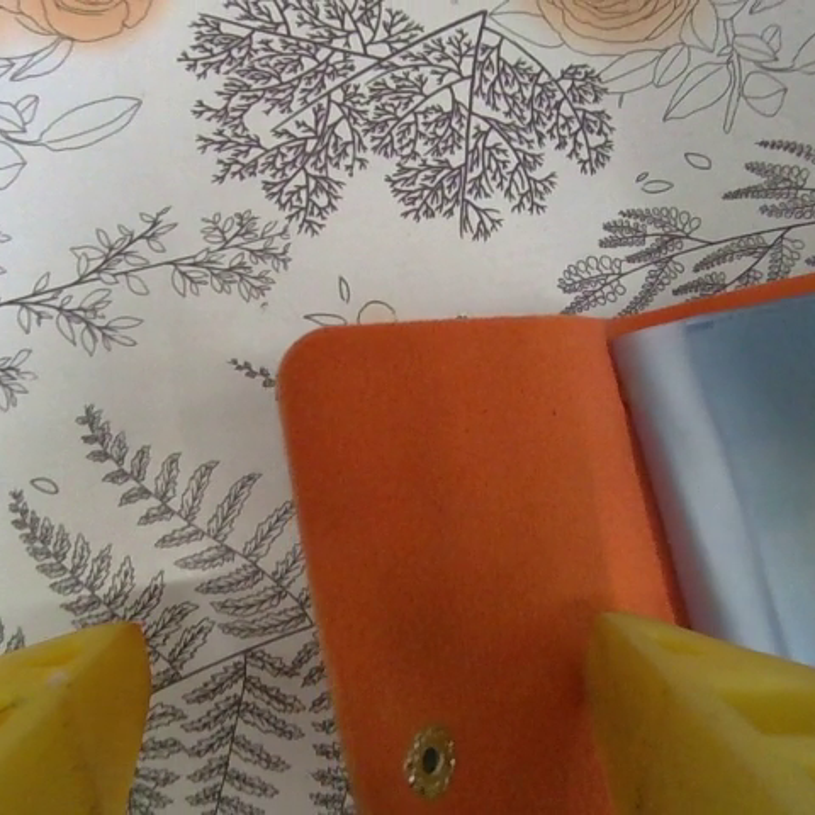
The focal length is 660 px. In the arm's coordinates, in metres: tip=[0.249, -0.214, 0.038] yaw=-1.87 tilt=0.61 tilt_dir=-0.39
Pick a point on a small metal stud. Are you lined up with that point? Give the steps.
Small metal stud: at (432, 756)
Spot straight below the gripper: (362, 642)
Gap right in the image: about 0.010 m
Gap up in the image: about -0.017 m
Image right, in the arm's axes = (cos(yaw), sin(yaw)) = (cos(-1.87), sin(-1.87)) = (-0.295, -0.956)
Image up, in the arm's axes = (-sin(yaw), cos(yaw)) = (0.956, -0.295)
Move = gap right * image right + gap up * image up = 0.010 * (-0.295, -0.956) + (-0.017) * (0.956, -0.295) = (-0.019, -0.005) m
Target = tip + move = (0.249, -0.214) + (-0.019, -0.005) = (0.230, -0.219) m
Length of the move = sqrt((-0.019)^2 + (-0.005)^2) = 0.01965 m
Lined up (within 0.02 m)? 0.01965 < 0.02, so yes
